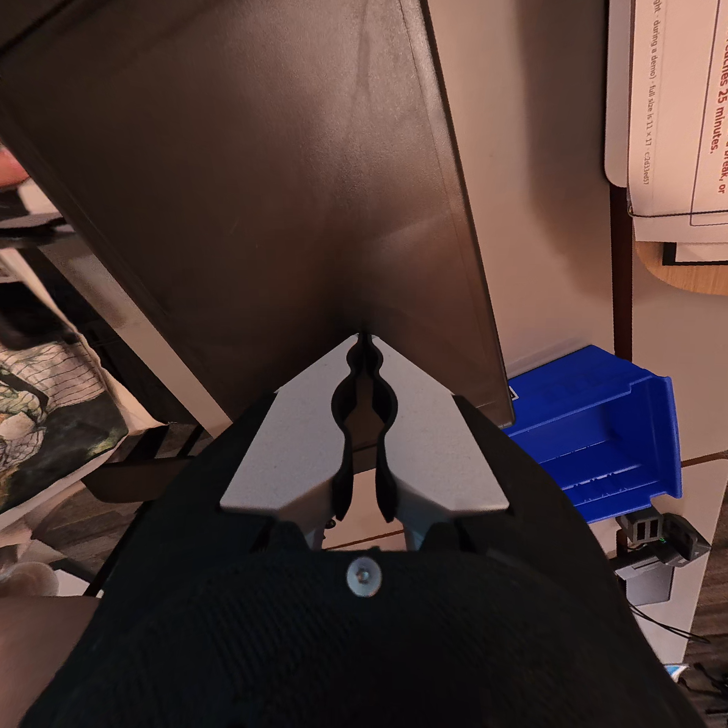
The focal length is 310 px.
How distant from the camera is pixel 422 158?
0.12 metres

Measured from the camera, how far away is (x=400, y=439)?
79mm

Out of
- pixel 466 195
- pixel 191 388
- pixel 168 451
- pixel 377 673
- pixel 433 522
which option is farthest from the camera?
pixel 168 451

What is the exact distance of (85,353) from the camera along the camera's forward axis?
44.2 cm

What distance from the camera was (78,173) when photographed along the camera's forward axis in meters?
0.12

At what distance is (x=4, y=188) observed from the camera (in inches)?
7.77

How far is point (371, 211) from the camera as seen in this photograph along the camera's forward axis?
0.13 meters

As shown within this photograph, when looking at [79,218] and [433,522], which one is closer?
[433,522]

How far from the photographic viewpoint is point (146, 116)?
0.361 feet

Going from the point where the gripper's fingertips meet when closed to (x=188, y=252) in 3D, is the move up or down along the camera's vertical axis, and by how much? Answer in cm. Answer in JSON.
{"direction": "up", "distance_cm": 3.4}

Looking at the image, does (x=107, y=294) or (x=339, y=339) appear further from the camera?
(x=107, y=294)

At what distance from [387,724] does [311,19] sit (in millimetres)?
167

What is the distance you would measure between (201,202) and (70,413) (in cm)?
46.8

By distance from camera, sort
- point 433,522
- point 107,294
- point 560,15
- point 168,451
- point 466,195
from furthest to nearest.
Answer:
point 168,451 → point 107,294 → point 560,15 → point 466,195 → point 433,522

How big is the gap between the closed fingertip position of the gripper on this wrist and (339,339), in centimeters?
1.3

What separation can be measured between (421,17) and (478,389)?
153mm

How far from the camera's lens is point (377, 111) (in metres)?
0.11

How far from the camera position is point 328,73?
105mm

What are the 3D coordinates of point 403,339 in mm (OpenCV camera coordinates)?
(20, -13, 155)

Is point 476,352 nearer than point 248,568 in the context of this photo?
No

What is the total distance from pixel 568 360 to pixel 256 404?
42.2 centimetres

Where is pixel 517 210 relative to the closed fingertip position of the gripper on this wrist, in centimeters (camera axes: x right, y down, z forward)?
(15.9, -14.5, 16.4)

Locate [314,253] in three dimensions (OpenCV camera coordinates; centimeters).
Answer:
(-2.2, -4.8, 13.4)

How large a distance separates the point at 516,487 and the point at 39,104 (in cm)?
19.5

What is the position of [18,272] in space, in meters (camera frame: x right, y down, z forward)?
(-0.454, -0.120, 0.402)

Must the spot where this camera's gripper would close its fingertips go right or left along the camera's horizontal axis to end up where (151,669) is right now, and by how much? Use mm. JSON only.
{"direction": "left", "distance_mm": 28}

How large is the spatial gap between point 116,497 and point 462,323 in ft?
2.42
